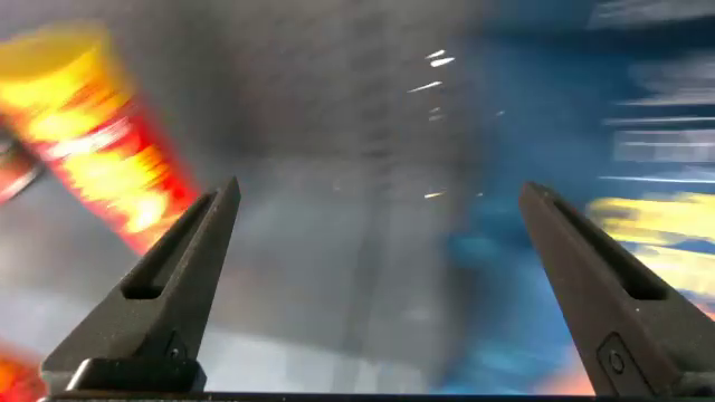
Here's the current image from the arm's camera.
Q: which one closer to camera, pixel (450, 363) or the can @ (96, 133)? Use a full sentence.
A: Of pixel (450, 363) and the can @ (96, 133), the lower depth value goes to the can @ (96, 133).
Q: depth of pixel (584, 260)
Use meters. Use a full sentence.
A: Looking through the camera, pixel (584, 260) is about 0.087 m away.
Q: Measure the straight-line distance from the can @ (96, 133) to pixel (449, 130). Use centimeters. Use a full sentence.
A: Measured in 3D, the distance from the can @ (96, 133) to pixel (449, 130) is 23.4 cm.
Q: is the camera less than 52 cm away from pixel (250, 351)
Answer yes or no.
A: yes
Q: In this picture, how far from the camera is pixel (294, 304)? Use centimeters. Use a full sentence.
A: The estimated depth of pixel (294, 304) from the camera is 32.8 cm.
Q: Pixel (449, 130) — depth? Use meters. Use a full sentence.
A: The depth of pixel (449, 130) is 0.279 m.
